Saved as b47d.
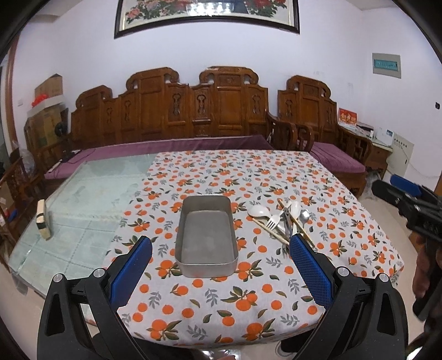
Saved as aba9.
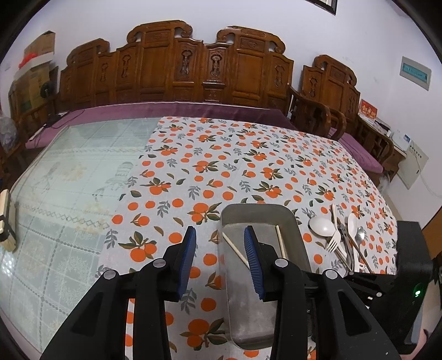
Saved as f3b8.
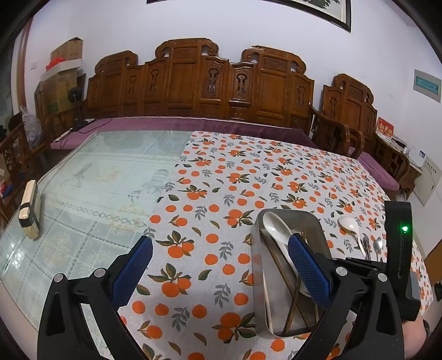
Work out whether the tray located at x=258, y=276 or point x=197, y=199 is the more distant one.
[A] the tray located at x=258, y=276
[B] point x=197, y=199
[B]
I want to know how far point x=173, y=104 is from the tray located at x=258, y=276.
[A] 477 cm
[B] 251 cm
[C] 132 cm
[C]
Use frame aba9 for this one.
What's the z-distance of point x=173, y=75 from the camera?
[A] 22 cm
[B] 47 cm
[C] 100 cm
[C]
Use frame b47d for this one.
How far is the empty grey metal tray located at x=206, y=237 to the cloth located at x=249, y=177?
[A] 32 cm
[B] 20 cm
[A]
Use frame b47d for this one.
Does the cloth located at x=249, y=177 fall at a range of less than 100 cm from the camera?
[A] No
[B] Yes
[B]
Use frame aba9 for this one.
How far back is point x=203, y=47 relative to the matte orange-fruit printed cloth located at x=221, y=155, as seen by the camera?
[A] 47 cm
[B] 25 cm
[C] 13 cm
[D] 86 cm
[A]
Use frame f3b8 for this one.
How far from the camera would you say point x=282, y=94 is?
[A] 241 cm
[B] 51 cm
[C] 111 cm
[C]
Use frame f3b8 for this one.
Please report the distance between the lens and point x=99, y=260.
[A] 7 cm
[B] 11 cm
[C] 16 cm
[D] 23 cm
[D]
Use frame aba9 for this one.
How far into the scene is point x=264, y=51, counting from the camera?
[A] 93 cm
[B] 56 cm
[A]
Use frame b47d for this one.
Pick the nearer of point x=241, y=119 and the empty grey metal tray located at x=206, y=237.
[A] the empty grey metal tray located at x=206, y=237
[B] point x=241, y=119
[A]
